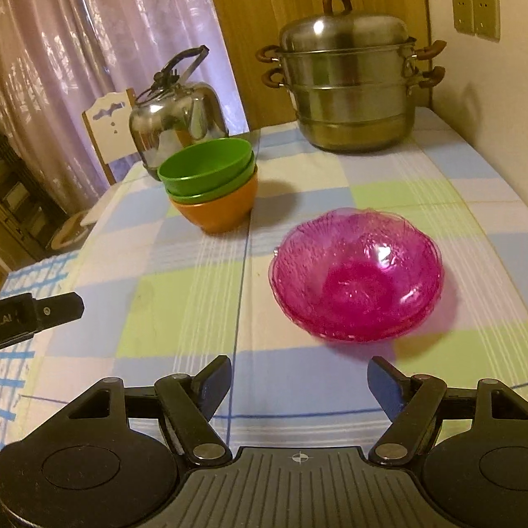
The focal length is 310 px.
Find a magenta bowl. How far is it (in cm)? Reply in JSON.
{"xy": [352, 274], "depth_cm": 36.5}
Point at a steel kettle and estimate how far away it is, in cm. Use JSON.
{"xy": [174, 115], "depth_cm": 54.3}
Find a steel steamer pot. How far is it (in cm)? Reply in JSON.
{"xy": [347, 70], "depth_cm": 43.8}
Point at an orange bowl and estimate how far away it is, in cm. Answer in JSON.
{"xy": [222, 214], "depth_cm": 44.7}
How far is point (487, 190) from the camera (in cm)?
43.6
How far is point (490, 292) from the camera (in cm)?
31.7
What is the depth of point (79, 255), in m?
0.541
